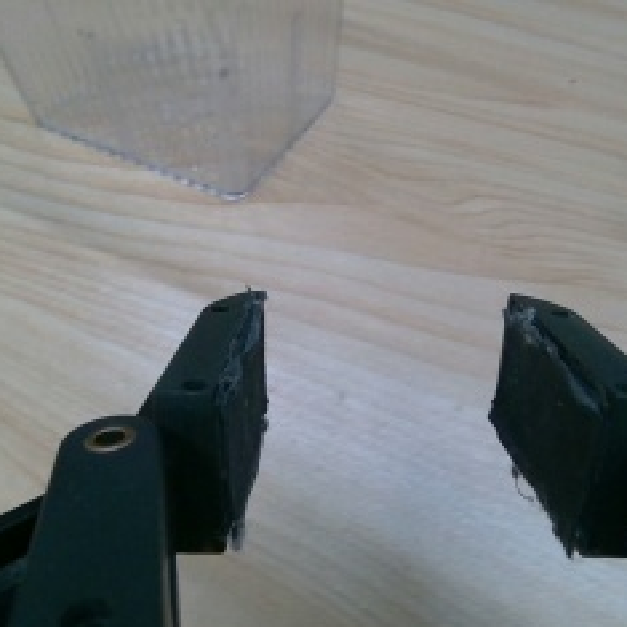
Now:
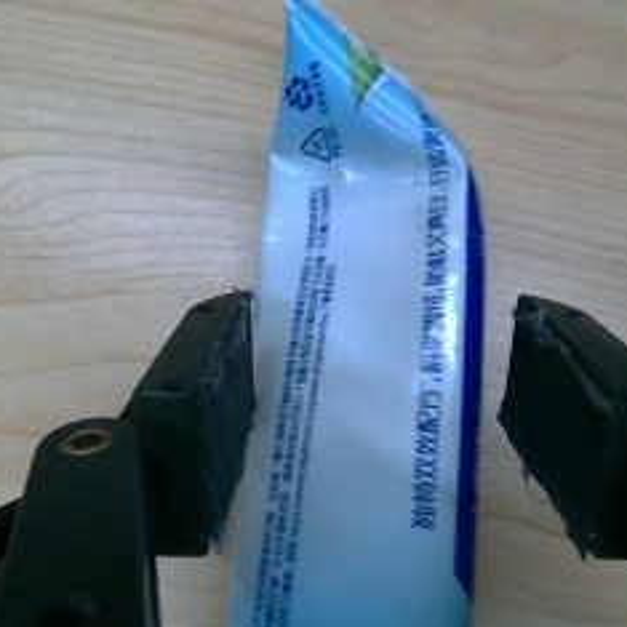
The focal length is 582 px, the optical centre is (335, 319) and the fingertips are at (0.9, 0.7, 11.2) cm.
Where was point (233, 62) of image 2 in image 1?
[622, 168]
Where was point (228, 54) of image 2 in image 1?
[618, 164]
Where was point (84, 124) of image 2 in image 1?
[525, 186]
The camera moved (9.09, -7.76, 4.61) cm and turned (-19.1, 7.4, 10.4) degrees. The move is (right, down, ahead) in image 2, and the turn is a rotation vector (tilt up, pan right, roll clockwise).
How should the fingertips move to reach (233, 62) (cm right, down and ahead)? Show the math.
Match in image 1: (622, 168)
Lens distortion: small
Without the rotation = (622, 168) rotated by (19.1, -7.4, -10.4) degrees = (520, -104)
Parallax in x = 520 - 233 = 287 px
Pixels from centre = 520 - 335 = 185 px
Depth = (focal length * move right - pixels from centre * move ahead) / parallax = (582 * 9.09 - 185 * 4.61) / 287 = (5290.38 - 852.85) / 287 = 4437.53 / 287 = 15.5 cm
Right of the camera = (x - centre x) * depth / focal length = (233 - 335) * 15.5 / 582 = -2.7 cm
Down from the camera = (y - centre y) * depth / focal length = (62 - 319) * 15.5 / 582 = -6.8 cm
Offset = (right, down, depth) - fingertips = (-2.7, -6.8, 15.5) - (0.9, 0.7, 11.2) = (-3.6, -7.5, 4.3) cm
Would closing now pinch that exact spot? no
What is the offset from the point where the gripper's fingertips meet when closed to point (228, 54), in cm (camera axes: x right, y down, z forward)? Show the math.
Match in image 1: (618, 164)
Lens distortion: small
Without the rotation = (618, 164) rotated by (19.1, -7.4, -10.4) degrees = (516, -108)
Parallax in x = 516 - 228 = 288 px
Pixels from centre = 516 - 335 = 181 px
Depth = (focal length * move right - pixels from centre * move ahead) / parallax = (582 * 9.09 - 181 * 4.61) / 288 = (5290.38 - 834.41) / 288 = 4455.97 / 288 = 15.5 cm
Right of the camera = (x - centre x) * depth / focal length = (228 - 335) * 15.5 / 582 = -2.8 cm
Down from the camera = (y - centre y) * depth / focal length = (54 - 319) * 15.5 / 582 = -7.1 cm
Offset = (right, down, depth) - fingertips = (-2.8, -7.1, 15.5) - (0.9, 0.7, 11.2) = (-3.7, -7.8, 4.3) cm
Would closing now pinch that exact spot? no
